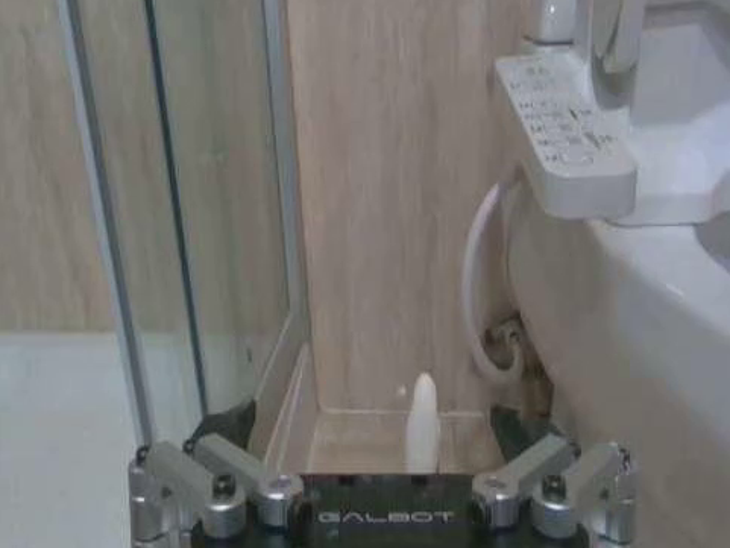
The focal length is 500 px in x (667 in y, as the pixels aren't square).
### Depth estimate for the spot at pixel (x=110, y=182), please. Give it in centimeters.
43.6 cm.

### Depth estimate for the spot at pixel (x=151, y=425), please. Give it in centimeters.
50.1 cm.

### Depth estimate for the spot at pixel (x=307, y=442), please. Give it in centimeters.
85.6 cm.

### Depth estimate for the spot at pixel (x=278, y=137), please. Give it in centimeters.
83.0 cm.

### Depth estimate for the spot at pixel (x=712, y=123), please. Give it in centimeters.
47.3 cm.

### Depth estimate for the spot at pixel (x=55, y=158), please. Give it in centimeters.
89.5 cm.

